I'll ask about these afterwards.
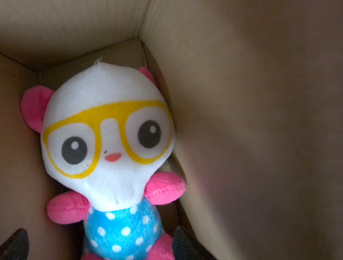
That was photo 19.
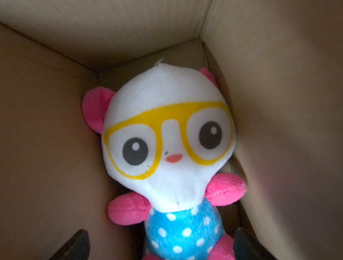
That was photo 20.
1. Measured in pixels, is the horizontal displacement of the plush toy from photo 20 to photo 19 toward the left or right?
left
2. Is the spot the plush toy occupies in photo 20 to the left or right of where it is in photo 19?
right
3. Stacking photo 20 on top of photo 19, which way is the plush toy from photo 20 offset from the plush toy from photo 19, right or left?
right
